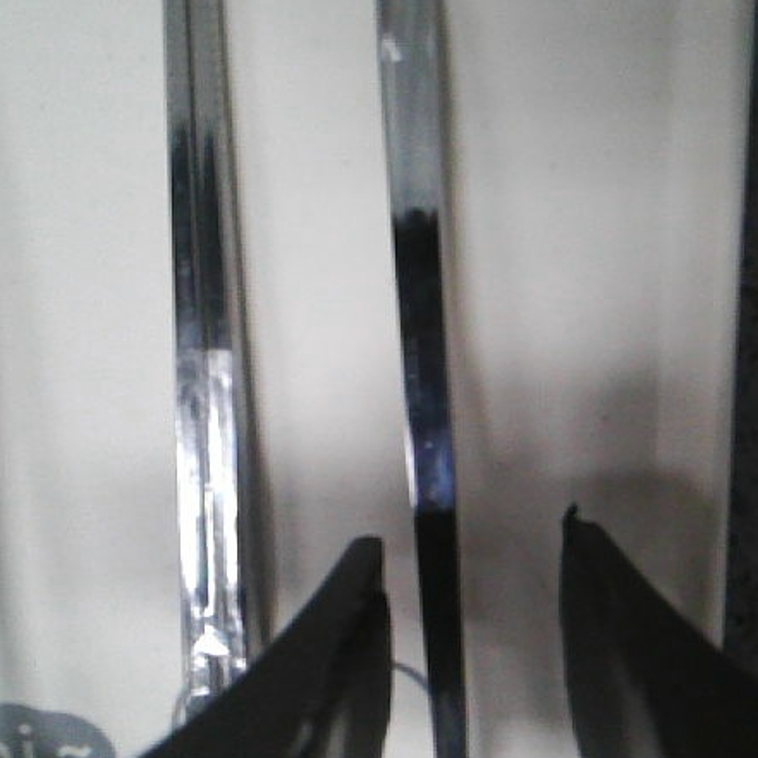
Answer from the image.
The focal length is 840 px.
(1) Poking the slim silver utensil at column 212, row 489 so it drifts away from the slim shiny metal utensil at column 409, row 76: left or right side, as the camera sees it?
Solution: Right.
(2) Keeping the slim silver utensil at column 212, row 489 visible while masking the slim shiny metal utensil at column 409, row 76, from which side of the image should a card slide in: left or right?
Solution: Right.
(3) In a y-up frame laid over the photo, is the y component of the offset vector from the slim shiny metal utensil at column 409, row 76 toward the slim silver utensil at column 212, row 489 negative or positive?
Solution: Negative.
